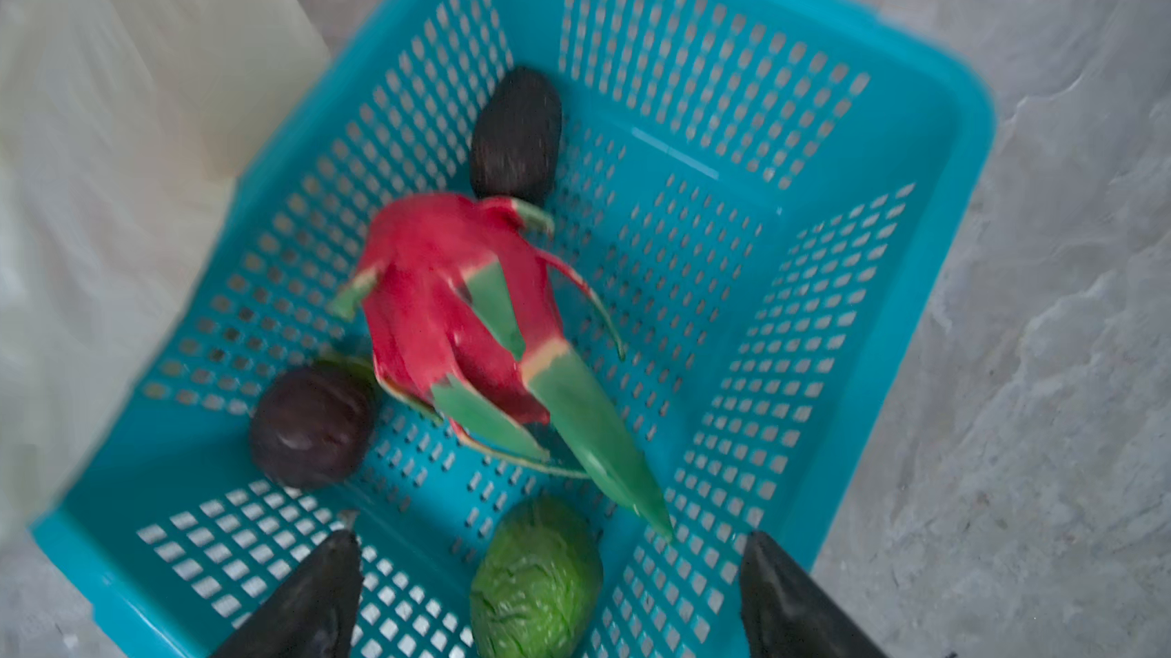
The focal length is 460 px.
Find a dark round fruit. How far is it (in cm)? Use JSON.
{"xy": [312, 426], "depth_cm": 22.2}
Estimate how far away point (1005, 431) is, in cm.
25.1
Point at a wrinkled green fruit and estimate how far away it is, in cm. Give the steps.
Position in the image: (536, 577)
Endpoints: (476, 570), (593, 611)
Apparent span = √((593 - 476)² + (611 - 570)²) = 124 px
Actual span ≈ 5.6 cm
Depth = focal length · actual span / apparent span = 460 · 5.6 / 124 = 20.8 cm
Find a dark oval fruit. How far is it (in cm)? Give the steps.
Position in the image: (517, 132)
Endpoints: (473, 128), (560, 140)
Apparent span = √((560 - 473)² + (140 - 128)²) = 88 px
Actual span ≈ 4.8 cm
Depth = focal length · actual span / apparent span = 460 · 4.8 / 88 = 25.1 cm
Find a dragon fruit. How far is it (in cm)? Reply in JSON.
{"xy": [459, 305], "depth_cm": 18.9}
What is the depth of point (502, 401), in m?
0.198
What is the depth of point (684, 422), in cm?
25.8
